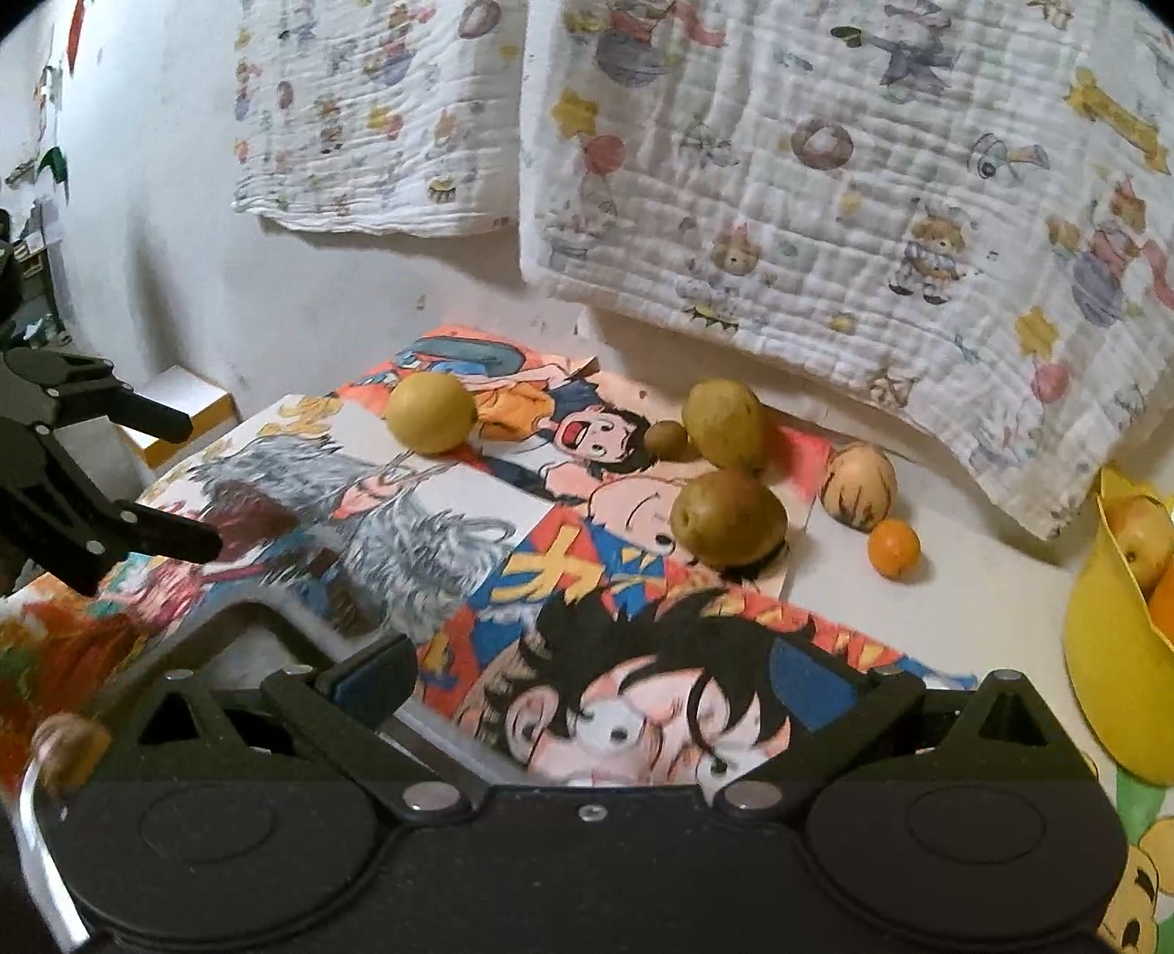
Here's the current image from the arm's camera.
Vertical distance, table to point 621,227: 145 mm
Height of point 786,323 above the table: 101 mm
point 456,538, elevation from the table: 0 mm
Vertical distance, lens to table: 218 mm
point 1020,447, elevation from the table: 92 mm
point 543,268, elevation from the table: 114 mm
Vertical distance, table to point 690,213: 159 mm
